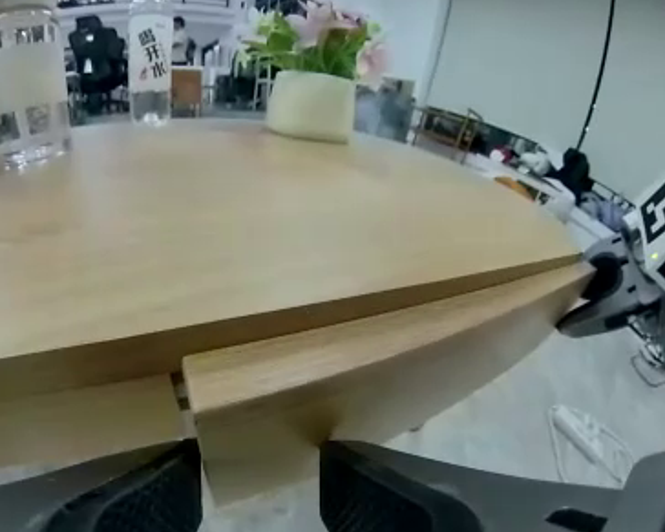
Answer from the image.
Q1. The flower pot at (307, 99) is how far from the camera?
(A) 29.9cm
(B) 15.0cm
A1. (A) 29.9cm

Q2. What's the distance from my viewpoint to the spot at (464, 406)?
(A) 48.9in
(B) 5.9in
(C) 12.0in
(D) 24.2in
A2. (D) 24.2in

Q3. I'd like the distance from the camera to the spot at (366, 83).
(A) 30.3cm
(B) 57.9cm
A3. (A) 30.3cm

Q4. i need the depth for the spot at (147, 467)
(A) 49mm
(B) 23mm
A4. (A) 49mm

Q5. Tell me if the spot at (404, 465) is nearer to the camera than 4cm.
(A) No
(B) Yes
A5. (A) No

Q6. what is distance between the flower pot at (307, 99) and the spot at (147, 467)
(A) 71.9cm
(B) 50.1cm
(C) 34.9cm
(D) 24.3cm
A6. (C) 34.9cm

